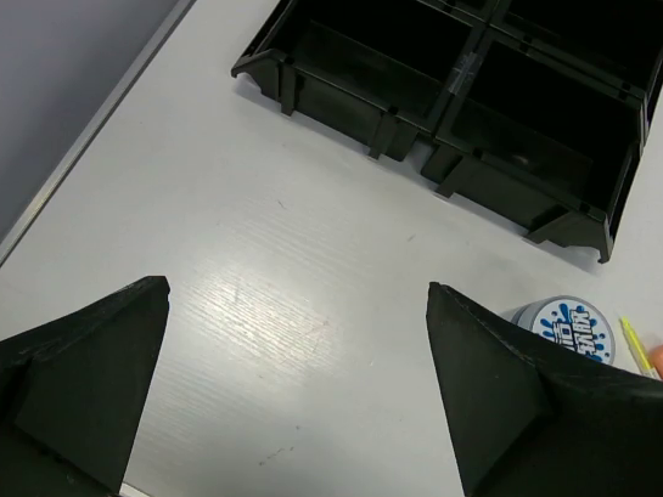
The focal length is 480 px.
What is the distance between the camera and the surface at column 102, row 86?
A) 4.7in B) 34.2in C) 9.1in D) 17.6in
D
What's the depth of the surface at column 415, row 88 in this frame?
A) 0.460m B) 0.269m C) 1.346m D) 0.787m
A
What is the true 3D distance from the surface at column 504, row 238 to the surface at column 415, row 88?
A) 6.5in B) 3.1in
A
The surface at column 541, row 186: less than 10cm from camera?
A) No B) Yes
A
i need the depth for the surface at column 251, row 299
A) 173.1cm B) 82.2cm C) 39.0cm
C
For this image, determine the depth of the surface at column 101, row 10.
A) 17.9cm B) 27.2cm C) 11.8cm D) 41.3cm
D
